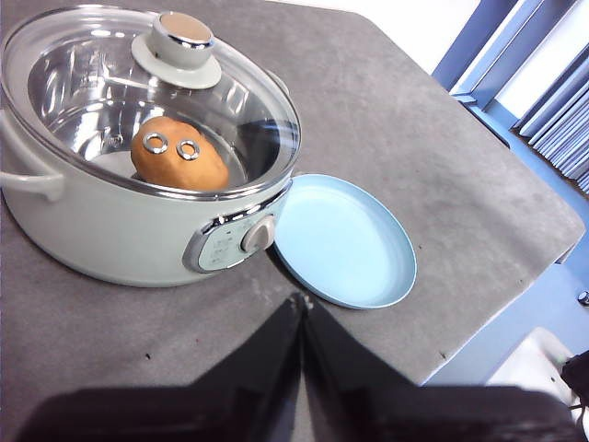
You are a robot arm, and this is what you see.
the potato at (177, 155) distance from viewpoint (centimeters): 35.5
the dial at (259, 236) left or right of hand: left
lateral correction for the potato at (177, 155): left
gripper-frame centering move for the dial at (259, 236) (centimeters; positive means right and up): -3.6, -6.6
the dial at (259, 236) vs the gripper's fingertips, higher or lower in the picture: higher
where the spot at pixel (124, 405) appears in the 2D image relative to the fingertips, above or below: below
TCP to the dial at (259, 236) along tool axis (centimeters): 21.7
